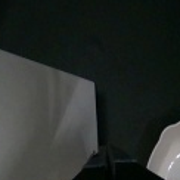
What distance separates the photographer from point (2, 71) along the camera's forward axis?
0.511 ft

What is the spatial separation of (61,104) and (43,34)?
0.089 metres

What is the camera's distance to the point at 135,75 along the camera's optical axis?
237mm

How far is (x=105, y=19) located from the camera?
0.253 metres

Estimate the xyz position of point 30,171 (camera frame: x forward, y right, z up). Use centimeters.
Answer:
(16.0, -4.2, -4.3)

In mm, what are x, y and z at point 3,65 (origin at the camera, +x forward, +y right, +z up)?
(157, -57, 12)

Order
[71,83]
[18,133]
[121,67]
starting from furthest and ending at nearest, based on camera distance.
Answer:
[121,67] > [71,83] > [18,133]

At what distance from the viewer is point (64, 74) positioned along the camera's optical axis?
0.201m

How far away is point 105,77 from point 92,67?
16 mm

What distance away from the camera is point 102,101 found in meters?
0.237

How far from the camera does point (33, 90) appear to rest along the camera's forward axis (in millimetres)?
173

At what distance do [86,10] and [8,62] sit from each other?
121 millimetres

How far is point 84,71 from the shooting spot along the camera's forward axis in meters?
0.245

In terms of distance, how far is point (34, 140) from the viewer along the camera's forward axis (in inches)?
6.56

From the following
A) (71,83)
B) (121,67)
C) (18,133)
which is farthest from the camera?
(121,67)

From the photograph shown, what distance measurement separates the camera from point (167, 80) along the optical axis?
232 millimetres

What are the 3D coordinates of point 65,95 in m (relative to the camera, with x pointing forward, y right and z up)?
(0.199, -0.021, -0.004)

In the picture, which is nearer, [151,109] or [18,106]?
[18,106]

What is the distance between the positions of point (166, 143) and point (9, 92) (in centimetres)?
13.7

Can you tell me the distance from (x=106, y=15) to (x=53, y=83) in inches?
3.80

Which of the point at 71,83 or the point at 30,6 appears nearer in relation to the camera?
the point at 71,83

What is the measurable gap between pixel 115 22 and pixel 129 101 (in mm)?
65

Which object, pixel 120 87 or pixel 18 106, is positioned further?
pixel 120 87
